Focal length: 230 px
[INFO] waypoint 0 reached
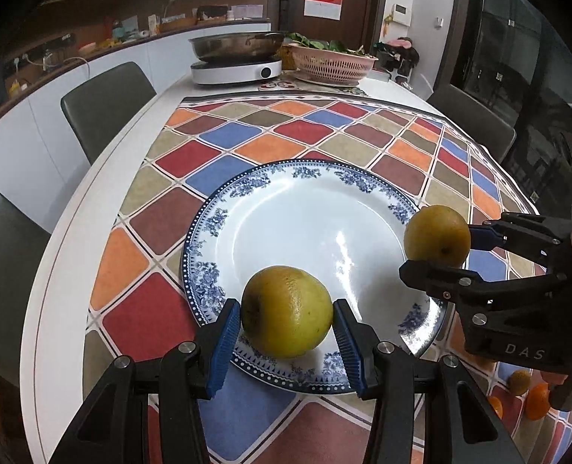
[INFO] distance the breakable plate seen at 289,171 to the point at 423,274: 6in
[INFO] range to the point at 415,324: 5in
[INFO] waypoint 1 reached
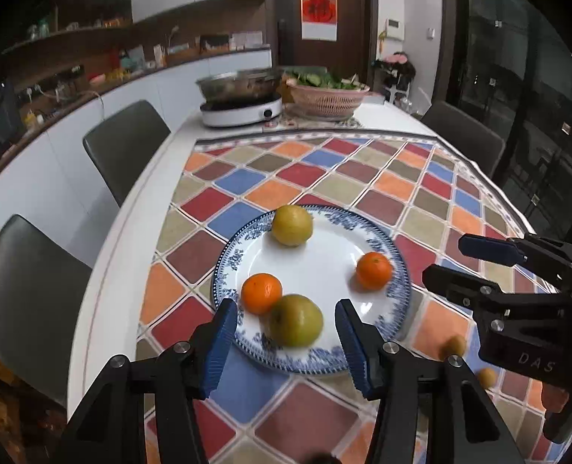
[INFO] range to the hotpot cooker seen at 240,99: 21in
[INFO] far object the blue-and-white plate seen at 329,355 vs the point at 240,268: the point at 240,268
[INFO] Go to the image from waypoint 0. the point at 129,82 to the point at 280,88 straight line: 19in
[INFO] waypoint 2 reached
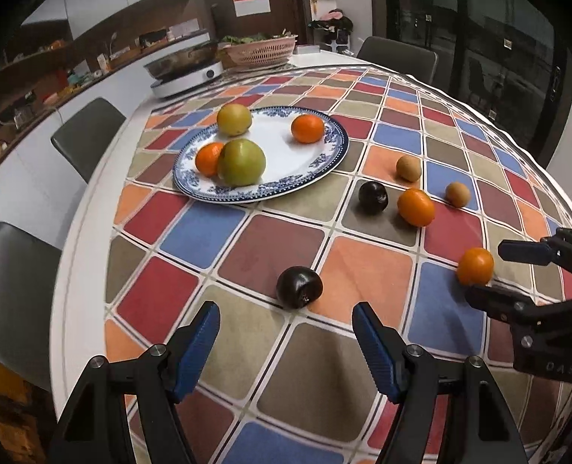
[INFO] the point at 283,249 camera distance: 7in
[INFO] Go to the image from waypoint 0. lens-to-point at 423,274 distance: 5in
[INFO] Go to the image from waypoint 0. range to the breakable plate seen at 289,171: 9in
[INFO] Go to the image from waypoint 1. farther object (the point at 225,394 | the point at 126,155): the point at 126,155
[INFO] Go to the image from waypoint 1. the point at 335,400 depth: 6in
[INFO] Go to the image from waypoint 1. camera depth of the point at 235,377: 7in
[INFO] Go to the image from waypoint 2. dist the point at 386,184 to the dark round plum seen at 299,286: 6in
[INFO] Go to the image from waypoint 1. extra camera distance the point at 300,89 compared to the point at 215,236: 9in
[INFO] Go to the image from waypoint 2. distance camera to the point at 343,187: 8in
